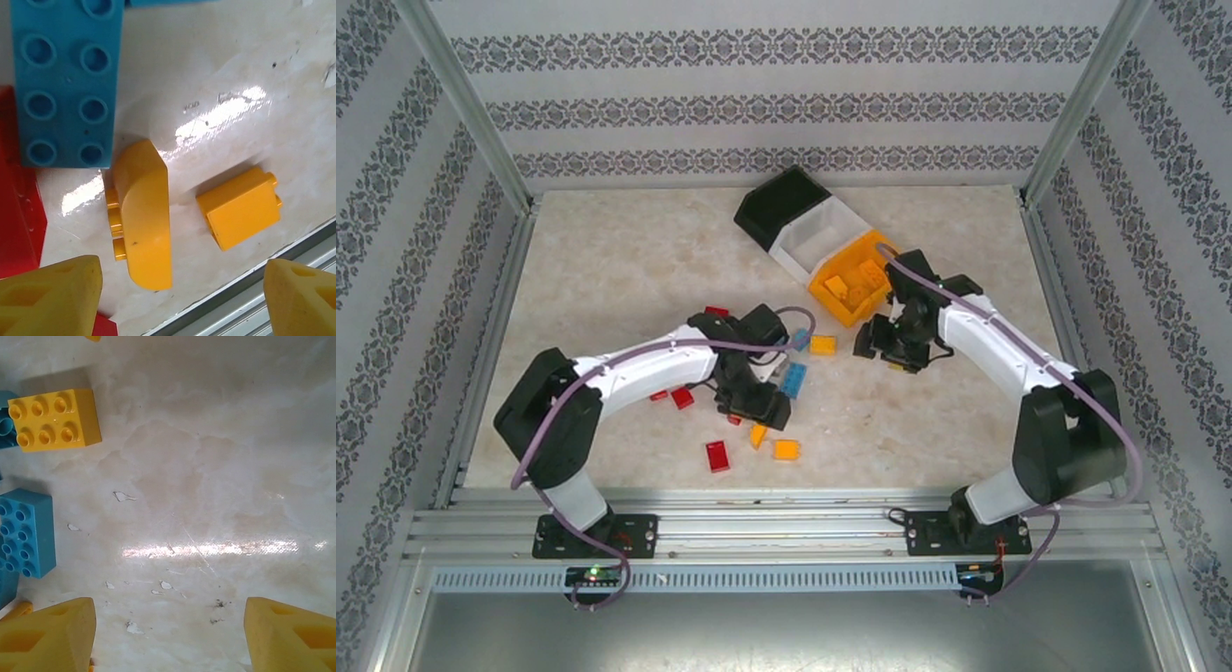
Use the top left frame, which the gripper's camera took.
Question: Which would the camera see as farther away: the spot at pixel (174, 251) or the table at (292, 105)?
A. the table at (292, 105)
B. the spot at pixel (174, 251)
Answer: B

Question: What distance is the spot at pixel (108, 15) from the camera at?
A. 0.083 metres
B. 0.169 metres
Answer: A

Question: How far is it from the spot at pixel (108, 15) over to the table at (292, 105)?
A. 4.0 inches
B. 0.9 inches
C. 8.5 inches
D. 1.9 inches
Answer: A

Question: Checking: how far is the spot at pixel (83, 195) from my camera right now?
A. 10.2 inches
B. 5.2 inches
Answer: B

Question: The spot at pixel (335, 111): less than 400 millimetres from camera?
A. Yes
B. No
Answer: A

